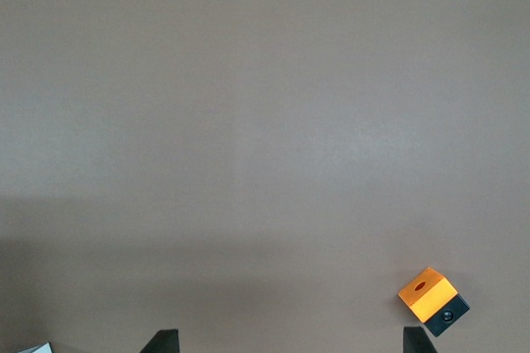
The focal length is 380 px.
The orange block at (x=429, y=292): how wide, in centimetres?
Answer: Close to 7.1 cm.
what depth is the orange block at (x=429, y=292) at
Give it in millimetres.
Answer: Its depth is about 570 mm.
